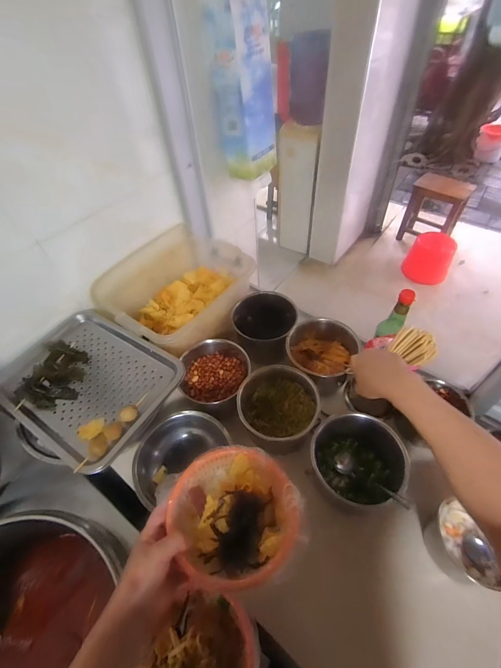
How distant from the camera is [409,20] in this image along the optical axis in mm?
1815

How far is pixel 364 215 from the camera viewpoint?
8.012ft

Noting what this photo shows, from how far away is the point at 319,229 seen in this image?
7.263 ft

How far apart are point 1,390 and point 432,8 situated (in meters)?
2.478

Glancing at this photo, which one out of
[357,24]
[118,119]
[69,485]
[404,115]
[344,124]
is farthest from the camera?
[404,115]

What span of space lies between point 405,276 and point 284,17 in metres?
1.871

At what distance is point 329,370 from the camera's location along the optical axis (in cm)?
74.3

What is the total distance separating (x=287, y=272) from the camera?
237.8cm

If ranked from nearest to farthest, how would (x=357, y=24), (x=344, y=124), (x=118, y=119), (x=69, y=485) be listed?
(x=118, y=119) < (x=69, y=485) < (x=357, y=24) < (x=344, y=124)

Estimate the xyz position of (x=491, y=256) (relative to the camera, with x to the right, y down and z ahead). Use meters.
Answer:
(1.693, -0.547, 2.192)

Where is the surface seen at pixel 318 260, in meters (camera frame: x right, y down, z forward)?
(0.519, -0.563, 2.387)

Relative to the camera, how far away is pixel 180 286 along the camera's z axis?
94.0 cm

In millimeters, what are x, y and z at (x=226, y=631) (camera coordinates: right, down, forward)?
(-36, 454, 477)

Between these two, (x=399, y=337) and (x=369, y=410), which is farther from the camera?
(x=369, y=410)

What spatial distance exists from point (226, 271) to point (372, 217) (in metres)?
1.980

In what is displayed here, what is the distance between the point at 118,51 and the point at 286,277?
1.827m

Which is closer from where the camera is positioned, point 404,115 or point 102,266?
point 102,266

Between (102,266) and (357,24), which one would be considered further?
(357,24)

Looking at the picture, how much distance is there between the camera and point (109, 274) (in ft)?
2.584

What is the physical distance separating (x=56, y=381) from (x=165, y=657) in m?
0.508

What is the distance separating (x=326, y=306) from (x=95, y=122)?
1859mm

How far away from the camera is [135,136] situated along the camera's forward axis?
68.6 centimetres

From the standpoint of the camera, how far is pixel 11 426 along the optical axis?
0.627 meters
